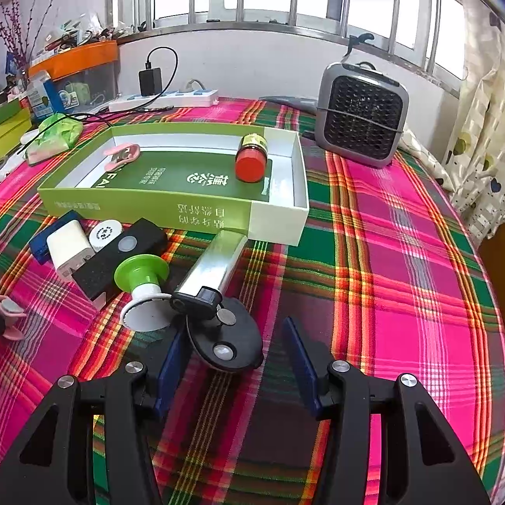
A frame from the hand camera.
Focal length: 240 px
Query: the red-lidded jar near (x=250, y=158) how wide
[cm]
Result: About 3.0 centimetres.
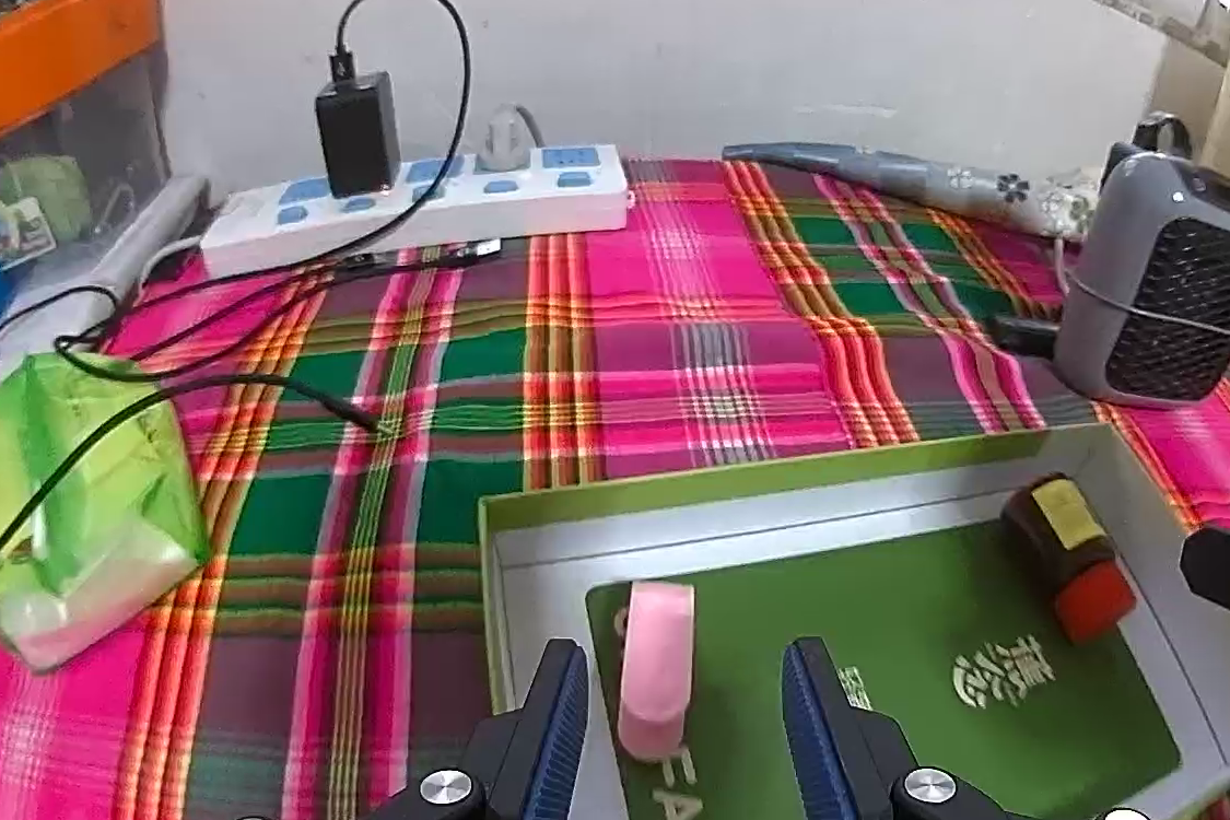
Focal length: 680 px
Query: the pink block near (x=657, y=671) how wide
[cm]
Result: About 1.8 centimetres.
